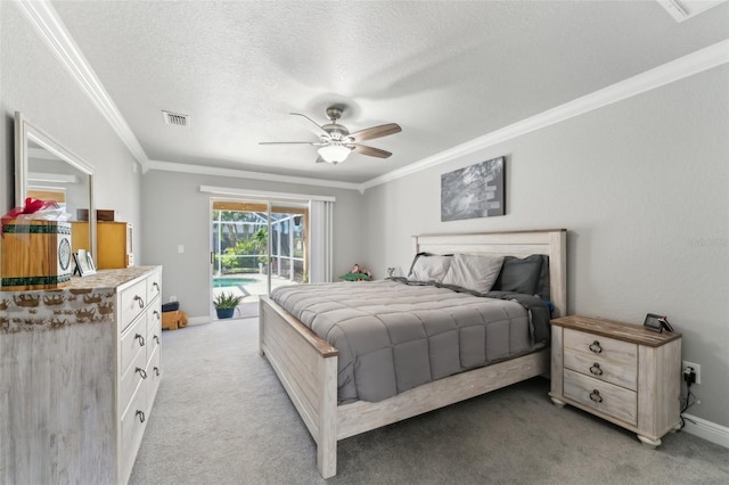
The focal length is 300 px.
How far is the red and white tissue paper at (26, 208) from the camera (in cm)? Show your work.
Opposite edges: (3, 216), (57, 205)
Real size ≈ 22.9 cm
Apparent size = √((57 - 3)² + (216 - 205)²) = 55 px
Depth = focal length · real size / apparent size = 300 · 22.9 / 55 = 124.9 cm
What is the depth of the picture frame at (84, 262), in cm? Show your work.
Opposite edges: (84, 249), (84, 276)
Real size ≈ 16.8 cm
Apparent size = 276 - 249 = 27 px
Depth = focal length · real size / apparent size = 300 · 16.8 / 27 = 186.7 cm
